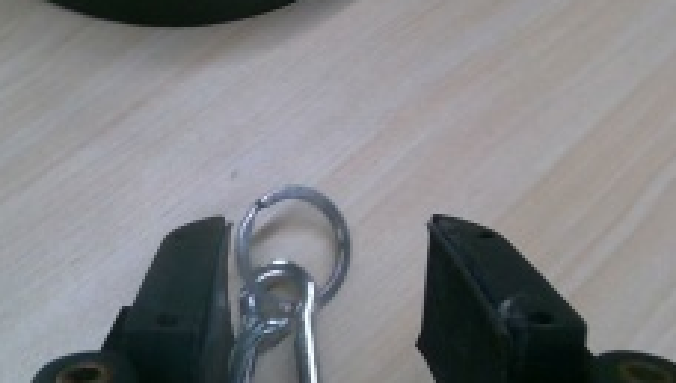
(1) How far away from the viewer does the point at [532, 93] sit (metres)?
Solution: Approximately 0.192m.
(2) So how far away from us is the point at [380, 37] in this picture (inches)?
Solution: Roughly 7.4in.
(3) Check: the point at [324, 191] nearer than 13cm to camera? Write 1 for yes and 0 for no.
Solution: 0
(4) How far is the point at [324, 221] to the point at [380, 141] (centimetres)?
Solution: Approximately 2.8cm.
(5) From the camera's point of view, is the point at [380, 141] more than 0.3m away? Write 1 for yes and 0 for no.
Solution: 0
